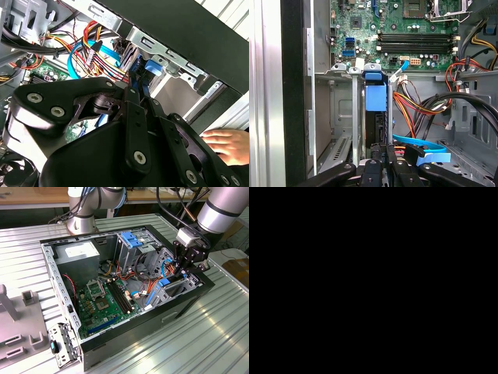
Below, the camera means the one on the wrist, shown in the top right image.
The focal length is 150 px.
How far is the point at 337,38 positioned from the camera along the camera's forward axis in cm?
28.8

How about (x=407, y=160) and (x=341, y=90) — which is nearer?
(x=407, y=160)

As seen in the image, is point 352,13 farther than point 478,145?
Yes

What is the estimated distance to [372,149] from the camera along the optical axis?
0.485 ft

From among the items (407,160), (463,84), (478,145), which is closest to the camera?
(407,160)

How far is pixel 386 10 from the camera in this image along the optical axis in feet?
0.950

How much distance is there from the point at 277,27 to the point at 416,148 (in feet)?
1.110

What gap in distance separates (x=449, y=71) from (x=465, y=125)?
105mm

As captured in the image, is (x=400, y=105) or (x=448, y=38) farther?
(x=448, y=38)

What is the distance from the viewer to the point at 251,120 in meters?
0.309

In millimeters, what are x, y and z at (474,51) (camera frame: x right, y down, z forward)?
(204, -88, 308)

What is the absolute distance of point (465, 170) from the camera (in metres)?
0.211

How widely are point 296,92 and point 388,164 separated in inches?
3.96

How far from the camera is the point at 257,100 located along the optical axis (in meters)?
0.308

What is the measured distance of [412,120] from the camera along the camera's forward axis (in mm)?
258

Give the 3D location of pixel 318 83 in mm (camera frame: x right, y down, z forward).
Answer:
(-83, -19, 235)

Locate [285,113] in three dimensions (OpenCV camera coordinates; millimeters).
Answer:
(-80, 16, 138)

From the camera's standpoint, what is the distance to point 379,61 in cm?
28.8

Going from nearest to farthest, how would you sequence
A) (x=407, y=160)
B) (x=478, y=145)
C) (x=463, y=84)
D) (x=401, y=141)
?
(x=407, y=160) < (x=401, y=141) < (x=478, y=145) < (x=463, y=84)

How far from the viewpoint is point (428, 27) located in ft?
0.959

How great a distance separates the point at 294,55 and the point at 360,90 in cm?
7.1

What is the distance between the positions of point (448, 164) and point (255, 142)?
1.193 feet

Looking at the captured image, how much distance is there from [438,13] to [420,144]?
24.6 cm
